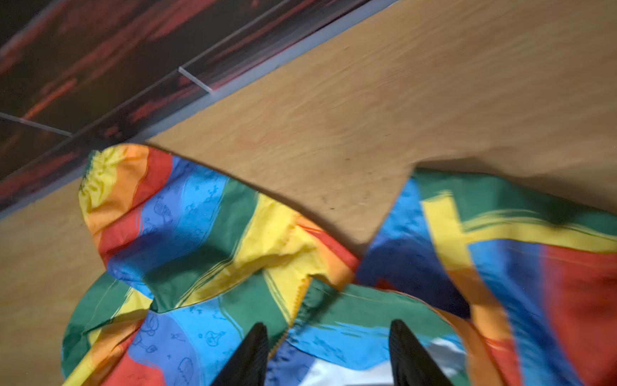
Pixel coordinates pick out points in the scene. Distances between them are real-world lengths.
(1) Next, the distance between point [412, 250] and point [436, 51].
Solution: around 19.1 cm
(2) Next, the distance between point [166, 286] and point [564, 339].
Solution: around 34.1 cm
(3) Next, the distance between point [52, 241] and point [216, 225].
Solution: around 36.2 cm
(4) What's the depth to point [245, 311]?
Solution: around 24.1 cm
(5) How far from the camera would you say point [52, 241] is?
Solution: around 45.1 cm
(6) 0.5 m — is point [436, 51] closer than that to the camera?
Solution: yep
